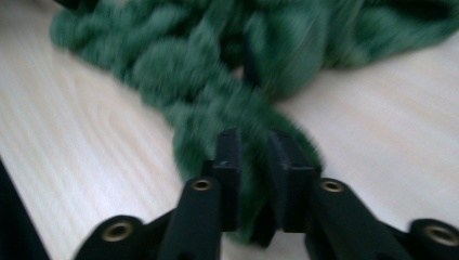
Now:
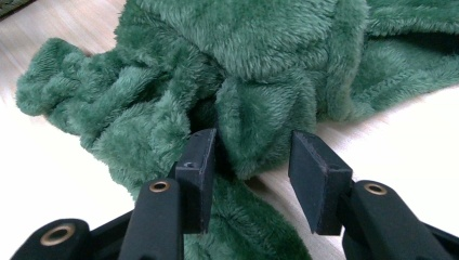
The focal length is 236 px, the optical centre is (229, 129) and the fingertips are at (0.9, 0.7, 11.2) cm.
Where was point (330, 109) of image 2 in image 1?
[336, 45]
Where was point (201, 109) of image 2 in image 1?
[230, 46]
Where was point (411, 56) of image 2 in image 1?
[401, 19]
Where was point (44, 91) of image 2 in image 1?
[79, 27]
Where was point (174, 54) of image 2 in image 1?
out of view
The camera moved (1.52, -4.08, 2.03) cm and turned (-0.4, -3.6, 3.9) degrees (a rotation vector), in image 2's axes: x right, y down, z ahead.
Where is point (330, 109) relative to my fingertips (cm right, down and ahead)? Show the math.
In image 1: (336, 45)
Lens distortion: small
Corrected for the turn = (336, 45) rotated by (0.4, 3.6, -3.9) degrees = (348, 33)
Shift in y = 33 - 109 = -76 px
Pixels from centre = 33 - 129 = -96 px
Depth = (focal length × move down - pixels from centre × move ahead) / shift = (236 × (-4.08) - (-96) × 2.03) / (-76) = (-962.88 - (-194.88)) / (-76) = -768 / (-76) = 10.1 cm
Right of the camera = (x - centre x) × depth / focal length = (330 - 229) × 10.1 / 236 = 4.3 cm
Down from the camera = (y - centre y) × depth / focal length = (109 - 129) × 10.1 / 236 = -0.9 cm
Offset = (right, down, depth) - fingertips = (4.3, -0.9, 10.1) - (0.9, 0.7, 11.2) = (3.4, -1.6, -1.1) cm
Is that point where the fingertips would close? no
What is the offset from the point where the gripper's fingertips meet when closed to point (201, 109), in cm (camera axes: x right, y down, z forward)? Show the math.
In image 1: (230, 46)
Lens distortion: small
Corrected for the turn = (230, 46) rotated by (0.4, 3.6, -3.9) degrees = (239, 44)
Shift in y = 44 - 109 = -65 px
Pixels from centre = 44 - 129 = -85 px
Depth = (focal length × move down - pixels from centre × move ahead) / shift = (236 × (-4.08) - (-85) × 2.03) / (-65) = (-962.88 - (-172.55)) / (-65) = -790.33 / (-65) = 12.2 cm
Right of the camera = (x - centre x) × depth / focal length = (201 - 229) × 12.2 / 236 = -1.4 cm
Down from the camera = (y - centre y) × depth / focal length = (109 - 129) × 12.2 / 236 = -1.0 cm
Offset = (right, down, depth) - fingertips = (-1.4, -1.0, 12.2) - (0.9, 0.7, 11.2) = (-2.3, -1.7, 1.0) cm
Is that point where the fingertips would close? maybe
